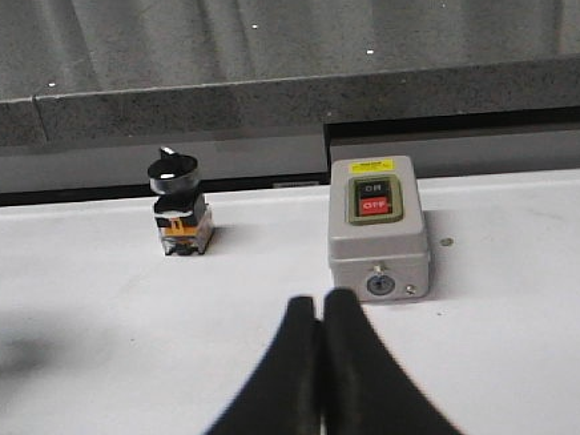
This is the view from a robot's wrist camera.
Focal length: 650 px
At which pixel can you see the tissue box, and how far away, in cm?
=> not found
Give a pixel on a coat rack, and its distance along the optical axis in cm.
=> coat rack not visible
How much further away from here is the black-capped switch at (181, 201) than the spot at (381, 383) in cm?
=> 36.7 cm
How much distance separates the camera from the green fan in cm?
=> not visible
